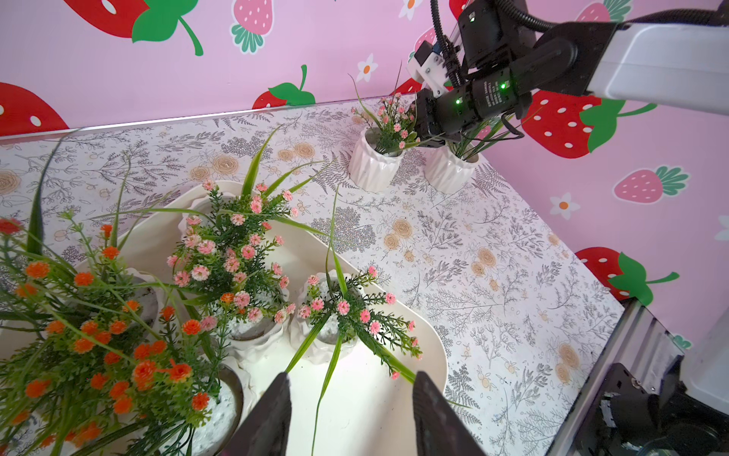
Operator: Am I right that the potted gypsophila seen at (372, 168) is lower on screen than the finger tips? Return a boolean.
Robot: False.
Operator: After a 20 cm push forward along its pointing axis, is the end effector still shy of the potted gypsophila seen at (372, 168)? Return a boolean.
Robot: True
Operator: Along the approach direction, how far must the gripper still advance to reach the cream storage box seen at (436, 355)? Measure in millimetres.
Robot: Estimated 145 mm.
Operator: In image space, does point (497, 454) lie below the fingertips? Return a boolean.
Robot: True.
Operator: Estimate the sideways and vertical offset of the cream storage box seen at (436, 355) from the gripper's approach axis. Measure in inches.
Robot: Move the gripper 3.7 in right and 6.4 in down.
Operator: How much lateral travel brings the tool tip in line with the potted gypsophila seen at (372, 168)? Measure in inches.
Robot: 1.2 in right, roughly.
